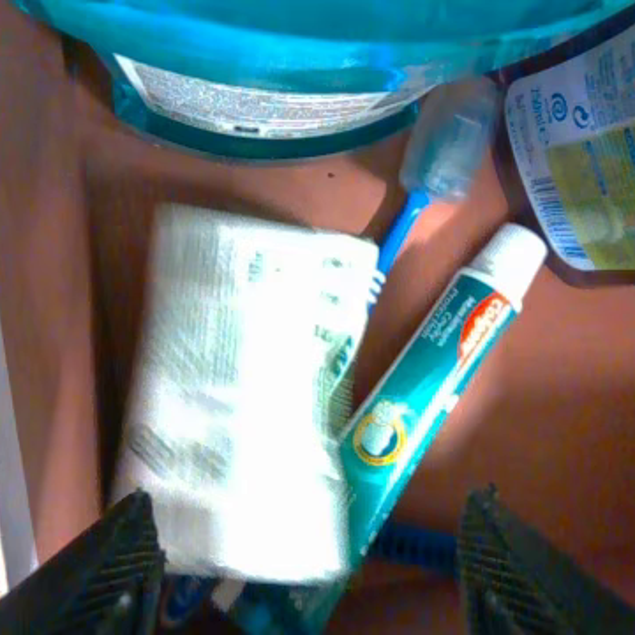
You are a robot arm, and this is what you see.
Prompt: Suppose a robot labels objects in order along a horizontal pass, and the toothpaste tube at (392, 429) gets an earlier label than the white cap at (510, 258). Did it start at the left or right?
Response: Left.

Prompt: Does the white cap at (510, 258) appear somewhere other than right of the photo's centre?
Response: No.

